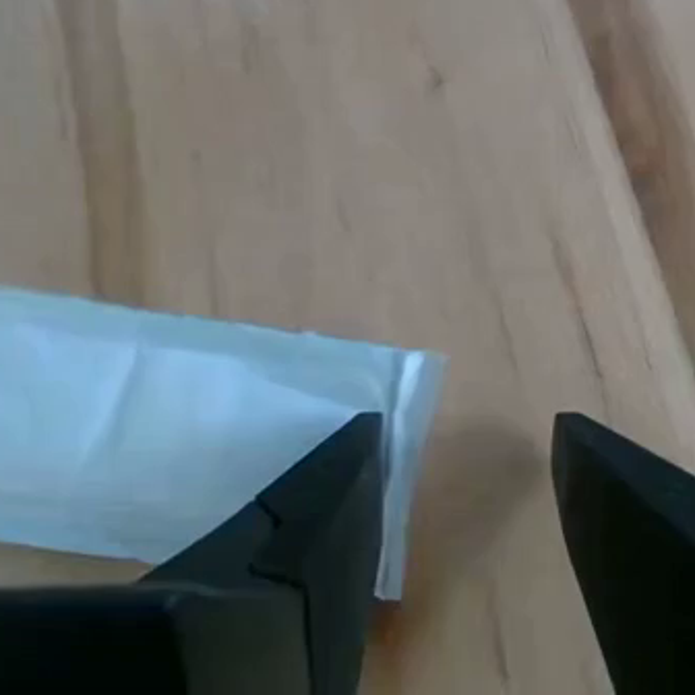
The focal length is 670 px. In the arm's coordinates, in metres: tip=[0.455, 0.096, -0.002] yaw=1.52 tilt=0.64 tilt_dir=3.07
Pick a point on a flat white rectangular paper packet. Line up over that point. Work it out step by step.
Flat white rectangular paper packet: pixel (133, 454)
Where the gripper would land: (474, 442)
Error right in the image ≈ -0.058 m
Error up in the image ≈ -0.003 m
Image right, in the arm's axes = (cos(yaw), sin(yaw)) = (cos(1.52), sin(1.52)) = (0.051, 0.999)
Image up, in the arm's axes = (-sin(yaw), cos(yaw)) = (-0.999, 0.051)
Move = error right · image right + error up · image up = -0.058 · (0.051, 0.999) + (-0.003) · (-0.999, 0.051) = (0.000, -0.058) m
New position = tip + move = (0.455, 0.096) + (0.000, -0.058) = (0.455, 0.038) m
Distance to move = √(0.000² + (-0.058)²) = 0.058 m
Lined up before the move (within 0.02 m)? 0.058 ≥ 0.02, so no
